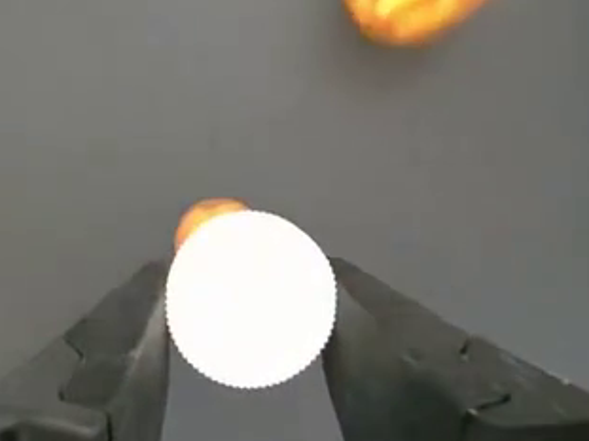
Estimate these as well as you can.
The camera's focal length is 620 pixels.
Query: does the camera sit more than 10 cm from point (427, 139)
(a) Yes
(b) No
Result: a
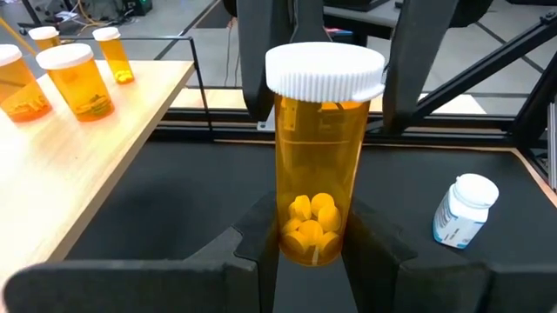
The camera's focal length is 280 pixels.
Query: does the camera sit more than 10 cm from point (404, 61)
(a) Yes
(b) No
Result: b
